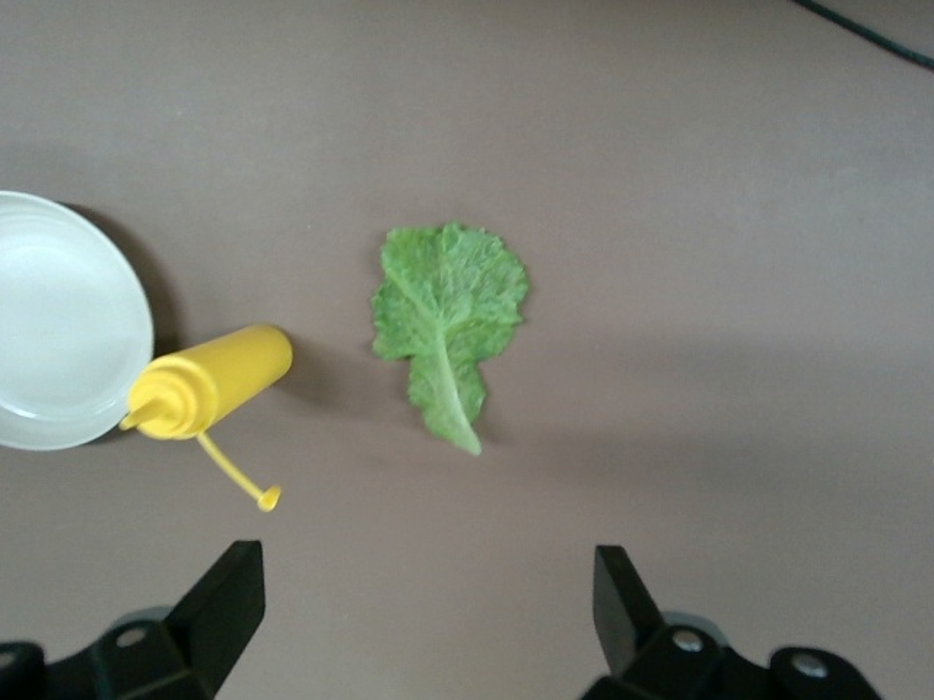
To point the jaws dead-on at the plate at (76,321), how much should they move horizontally and vertically in the end effector's frame in centimeters? Adjust 29.8 centimetres to the left and 5.1 centimetres up.
Check whether the yellow squeeze bottle lies right of the TCP. No
distance camera the leaf
[centimeters] I'd estimate 42.1 centimetres.
In the wrist camera's image, what's the vertical gap between the leaf and the gripper's pointing direction in centimeters? Nudge it 7.0 centimetres up.
I'd like to know the vertical offset, gripper frame, from my fingers' line to the yellow squeeze bottle. [centimeters] That's 2.3 centimetres up, gripper frame.
i need the depth for the yellow squeeze bottle
[centimeters] Looks like 30.2 centimetres.
